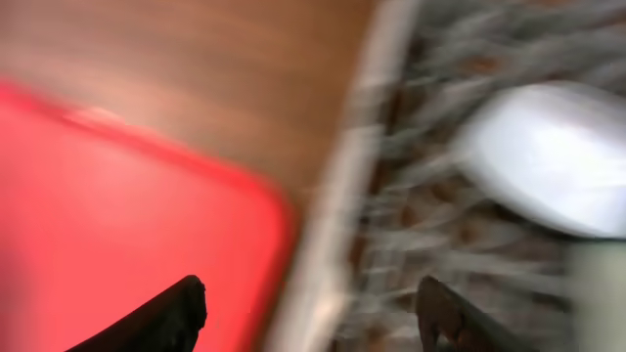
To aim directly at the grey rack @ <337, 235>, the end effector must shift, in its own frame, down.
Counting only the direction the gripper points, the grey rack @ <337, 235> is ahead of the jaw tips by 13.9 cm.
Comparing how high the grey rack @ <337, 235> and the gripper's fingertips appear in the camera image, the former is higher.
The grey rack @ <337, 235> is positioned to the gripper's right.
